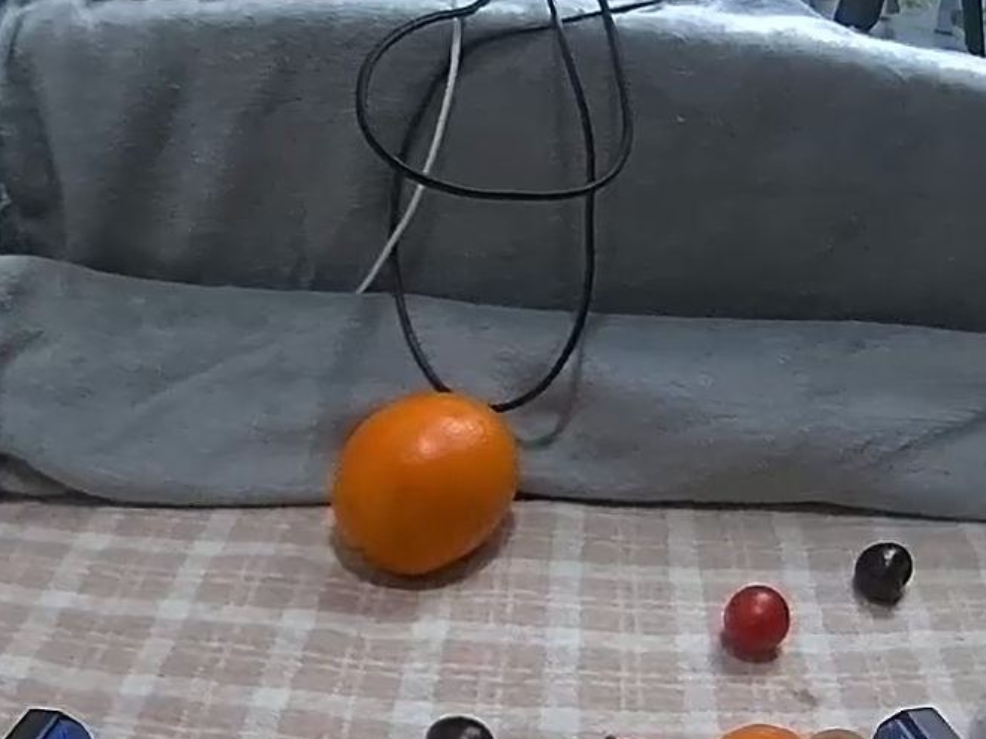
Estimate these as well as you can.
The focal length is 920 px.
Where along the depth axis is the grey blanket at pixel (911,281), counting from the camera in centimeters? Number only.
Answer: 40.1
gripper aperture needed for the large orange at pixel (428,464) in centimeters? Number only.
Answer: 6.5
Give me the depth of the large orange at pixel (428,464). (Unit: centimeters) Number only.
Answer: 33.5
